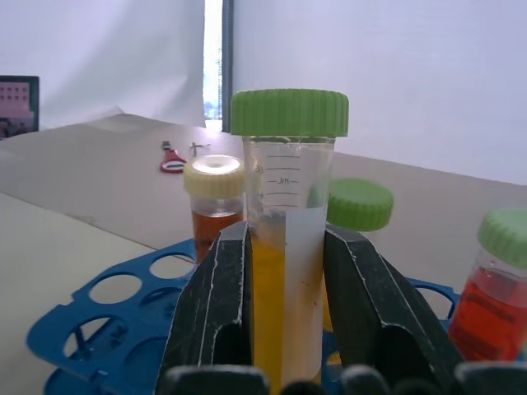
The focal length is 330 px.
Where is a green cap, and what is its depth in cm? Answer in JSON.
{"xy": [302, 113], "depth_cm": 7.8}
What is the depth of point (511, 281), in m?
0.134
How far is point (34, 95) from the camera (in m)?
0.869
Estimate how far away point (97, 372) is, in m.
0.127
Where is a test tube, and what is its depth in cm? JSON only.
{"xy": [290, 127], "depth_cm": 7.9}
